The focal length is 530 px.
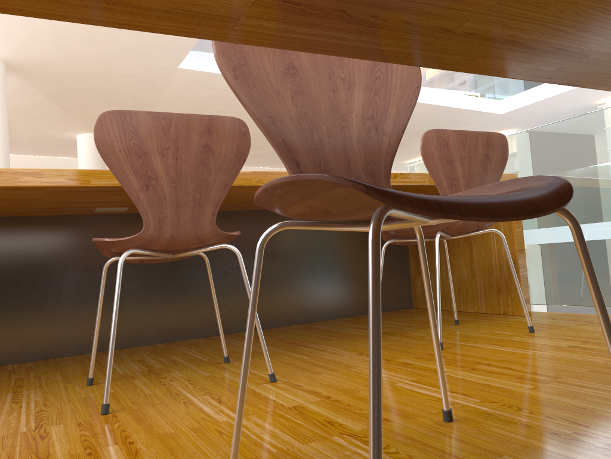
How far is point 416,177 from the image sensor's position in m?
2.02

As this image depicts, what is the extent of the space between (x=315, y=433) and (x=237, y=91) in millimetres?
599

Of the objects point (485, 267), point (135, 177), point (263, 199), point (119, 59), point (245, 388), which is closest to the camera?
point (263, 199)

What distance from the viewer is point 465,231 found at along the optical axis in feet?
5.98

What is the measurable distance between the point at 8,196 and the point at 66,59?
4.97m

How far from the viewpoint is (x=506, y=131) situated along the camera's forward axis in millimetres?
9561

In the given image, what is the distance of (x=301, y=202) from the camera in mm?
626

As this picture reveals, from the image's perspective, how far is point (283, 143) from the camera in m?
0.80

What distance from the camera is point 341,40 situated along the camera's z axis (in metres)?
0.61

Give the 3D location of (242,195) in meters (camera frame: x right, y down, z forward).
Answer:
(-0.23, -0.12, 1.93)

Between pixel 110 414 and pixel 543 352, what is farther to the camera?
pixel 543 352

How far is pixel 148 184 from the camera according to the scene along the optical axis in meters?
1.28

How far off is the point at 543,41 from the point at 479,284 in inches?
75.1

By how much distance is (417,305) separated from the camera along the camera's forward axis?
2.84 m

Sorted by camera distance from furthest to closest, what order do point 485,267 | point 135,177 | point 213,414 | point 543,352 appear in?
point 485,267 → point 543,352 → point 135,177 → point 213,414

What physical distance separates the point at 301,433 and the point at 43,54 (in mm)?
5912

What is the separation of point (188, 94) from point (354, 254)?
528 cm

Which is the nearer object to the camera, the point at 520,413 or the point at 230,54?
the point at 230,54

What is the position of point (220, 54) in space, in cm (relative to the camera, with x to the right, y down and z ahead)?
(-13, -26, 78)

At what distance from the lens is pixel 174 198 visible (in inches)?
51.6

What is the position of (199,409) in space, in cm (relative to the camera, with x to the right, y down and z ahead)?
(-23, 39, 115)

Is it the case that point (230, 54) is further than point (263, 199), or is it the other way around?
point (230, 54)

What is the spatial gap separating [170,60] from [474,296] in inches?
194
